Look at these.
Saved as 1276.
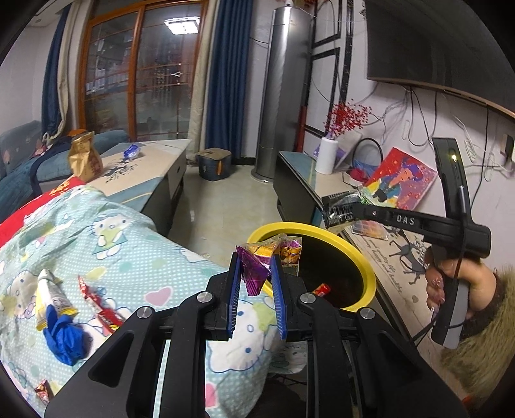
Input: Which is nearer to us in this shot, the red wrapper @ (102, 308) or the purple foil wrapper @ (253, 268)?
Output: The purple foil wrapper
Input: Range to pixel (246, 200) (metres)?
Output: ~1.57 m
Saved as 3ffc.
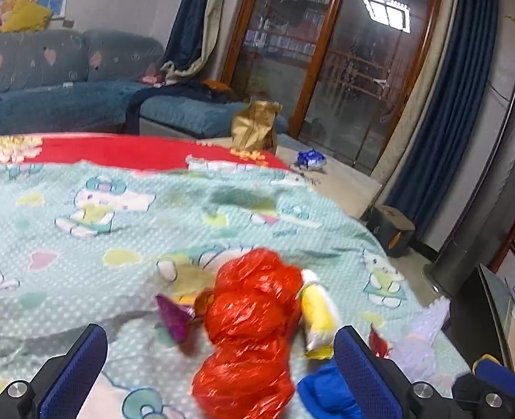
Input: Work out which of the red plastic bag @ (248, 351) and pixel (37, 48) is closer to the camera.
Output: The red plastic bag @ (248, 351)
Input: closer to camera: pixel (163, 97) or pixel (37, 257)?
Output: Pixel (37, 257)
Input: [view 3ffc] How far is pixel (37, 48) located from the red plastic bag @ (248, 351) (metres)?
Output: ~2.56 m
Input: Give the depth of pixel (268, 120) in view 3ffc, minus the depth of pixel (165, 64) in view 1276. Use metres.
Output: -0.62 m
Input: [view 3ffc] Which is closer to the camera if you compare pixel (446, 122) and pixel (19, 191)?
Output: Pixel (19, 191)
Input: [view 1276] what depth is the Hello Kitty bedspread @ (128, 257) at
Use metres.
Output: ~0.25 m
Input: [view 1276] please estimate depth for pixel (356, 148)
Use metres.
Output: ~1.03 m
